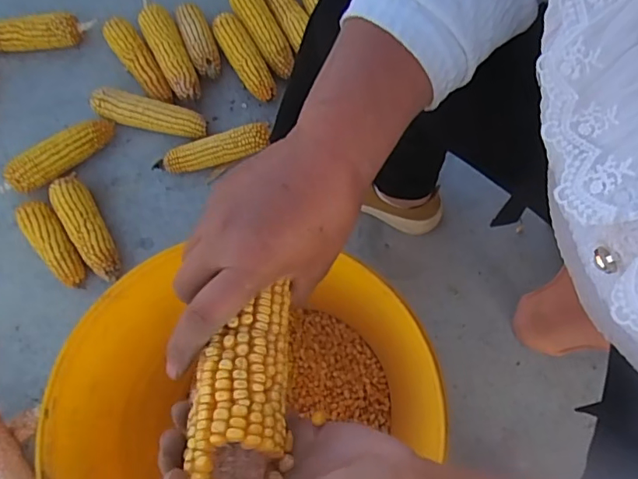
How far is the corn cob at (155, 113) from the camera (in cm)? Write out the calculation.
Endpoints: (89, 98), (207, 130)
True size ≈ 18.9 cm
Size in the image = √((207 - 89)² + (130 - 98)²) = 122 px
Focal length ≈ 510 px
Distance = focal length × true size / size in the image = 510 × 18.9 / 122 = 79.0 cm
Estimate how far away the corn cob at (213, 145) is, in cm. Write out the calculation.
Endpoints: (157, 165), (270, 129)
True size ≈ 18.2 cm
Size in the image = √((270 - 157)² + (165 - 129)²) = 119 px
Distance = focal length × true size / size in the image = 510 × 18.2 / 119 = 78.0 cm
